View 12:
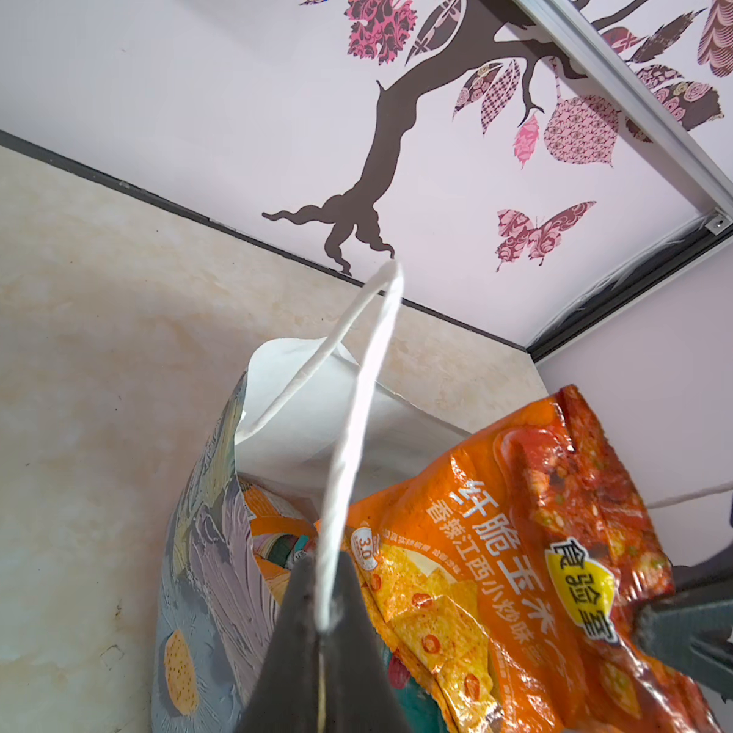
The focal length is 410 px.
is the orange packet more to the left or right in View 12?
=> Right
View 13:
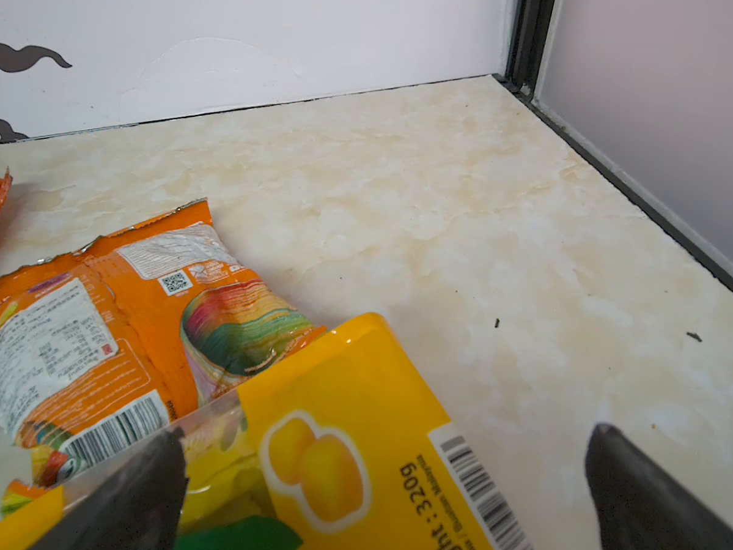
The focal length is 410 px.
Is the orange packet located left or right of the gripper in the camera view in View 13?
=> Left
